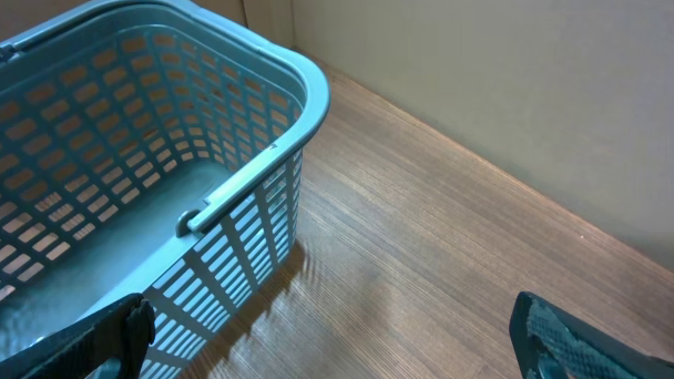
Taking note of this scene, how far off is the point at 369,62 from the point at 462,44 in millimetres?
196

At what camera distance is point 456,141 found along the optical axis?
64.1 centimetres

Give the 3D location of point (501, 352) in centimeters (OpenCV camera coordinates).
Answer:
(20.2, 20.0, 44.2)

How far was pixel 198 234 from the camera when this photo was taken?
0.225 meters

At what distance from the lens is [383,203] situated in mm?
565

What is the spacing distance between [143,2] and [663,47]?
550mm

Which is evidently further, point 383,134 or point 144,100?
point 383,134

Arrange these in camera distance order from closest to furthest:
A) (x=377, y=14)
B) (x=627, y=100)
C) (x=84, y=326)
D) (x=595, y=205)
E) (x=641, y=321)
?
(x=84, y=326)
(x=627, y=100)
(x=641, y=321)
(x=595, y=205)
(x=377, y=14)

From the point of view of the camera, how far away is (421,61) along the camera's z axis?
0.595 m

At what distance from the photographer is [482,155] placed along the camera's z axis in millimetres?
625

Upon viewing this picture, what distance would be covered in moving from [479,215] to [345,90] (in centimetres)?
35.2

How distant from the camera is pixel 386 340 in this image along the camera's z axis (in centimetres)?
44.9

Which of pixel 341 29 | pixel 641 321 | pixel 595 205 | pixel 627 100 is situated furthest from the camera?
pixel 341 29

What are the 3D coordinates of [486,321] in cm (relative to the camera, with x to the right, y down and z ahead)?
(19.1, 17.0, 46.3)

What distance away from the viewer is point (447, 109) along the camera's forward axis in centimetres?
62.0

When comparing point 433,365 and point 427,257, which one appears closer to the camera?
point 433,365

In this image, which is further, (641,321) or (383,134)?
(383,134)

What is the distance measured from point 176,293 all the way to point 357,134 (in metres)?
0.443

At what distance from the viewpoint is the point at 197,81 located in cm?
43.0

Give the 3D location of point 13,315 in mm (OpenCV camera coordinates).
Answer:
(-396, 154, 432)

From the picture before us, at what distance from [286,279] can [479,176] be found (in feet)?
1.156

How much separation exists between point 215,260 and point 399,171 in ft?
1.235

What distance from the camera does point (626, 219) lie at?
0.520m
